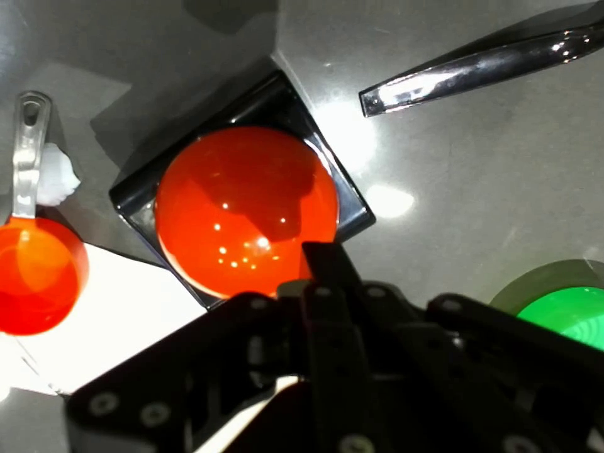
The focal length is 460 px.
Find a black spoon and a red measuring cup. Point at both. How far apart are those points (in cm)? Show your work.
Black spoon: at (494, 67), depth ~ 26.8 cm
Red measuring cup: at (25, 280), depth ~ 32.7 cm
Difference across the image ~ 32.7 cm
Depth difference = 32.7 - 26.8 = 5.9 cm
Straight-line distance = sqrt(difference across the image**2 + depth difference**2) = sqrt(32.7**2 + 5.9**2) = 33.2 cm
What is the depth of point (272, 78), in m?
0.212
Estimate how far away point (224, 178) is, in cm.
19.9
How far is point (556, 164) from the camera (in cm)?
30.9
